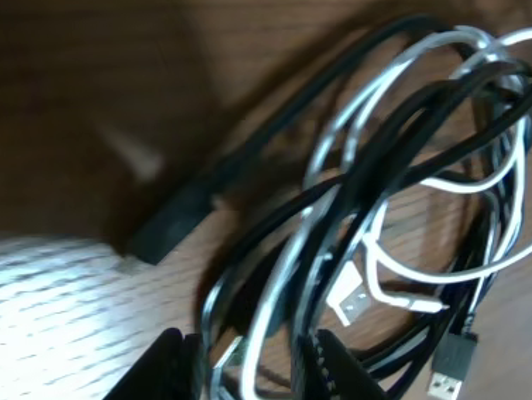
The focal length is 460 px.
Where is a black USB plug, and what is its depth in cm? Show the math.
Position in the image: (453, 354)
Endpoints: (433, 359), (467, 370)
Size in pixels = √((467 − 433)² + (370 − 359)²) = 36 px
Actual size ≈ 1.6 cm
Depth = focal length × actual size ÷ size in pixels = 460 × 1.6 ÷ 36 = 20.4 cm
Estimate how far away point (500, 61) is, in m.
0.131
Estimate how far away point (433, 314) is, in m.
0.190
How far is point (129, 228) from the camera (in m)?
0.109
